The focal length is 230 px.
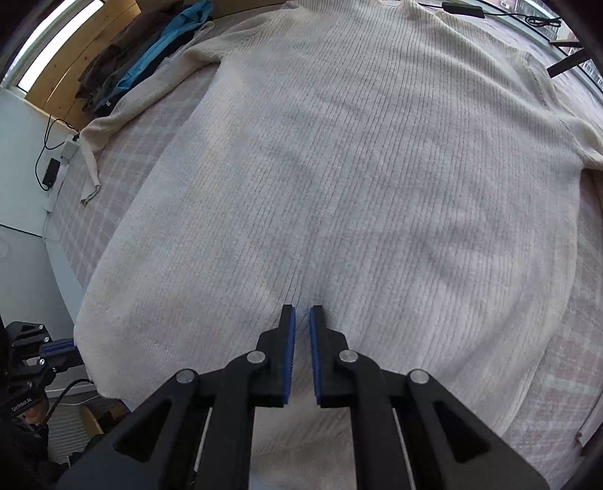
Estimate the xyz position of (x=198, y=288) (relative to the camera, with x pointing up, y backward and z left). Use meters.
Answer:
(-0.026, -0.150, 0.072)

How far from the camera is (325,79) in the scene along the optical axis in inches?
6.12

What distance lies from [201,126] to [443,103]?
0.686 feet

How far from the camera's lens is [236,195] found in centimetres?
15.5

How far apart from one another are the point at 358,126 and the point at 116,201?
0.281 meters

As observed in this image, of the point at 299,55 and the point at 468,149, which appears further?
the point at 299,55

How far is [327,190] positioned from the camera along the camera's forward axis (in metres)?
0.135

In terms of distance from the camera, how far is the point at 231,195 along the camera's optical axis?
15.6cm

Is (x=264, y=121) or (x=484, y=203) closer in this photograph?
(x=484, y=203)

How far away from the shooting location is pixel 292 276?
0.135 m

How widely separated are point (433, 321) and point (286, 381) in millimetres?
88

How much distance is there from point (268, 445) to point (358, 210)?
16.8 cm

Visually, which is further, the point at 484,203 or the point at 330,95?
the point at 330,95

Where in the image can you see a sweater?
[339, 170]

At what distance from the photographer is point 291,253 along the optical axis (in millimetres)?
138

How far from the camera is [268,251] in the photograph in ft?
0.467

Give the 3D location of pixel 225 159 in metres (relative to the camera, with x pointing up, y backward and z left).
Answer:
(0.071, -0.163, 0.059)

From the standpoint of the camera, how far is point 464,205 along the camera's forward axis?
115 mm
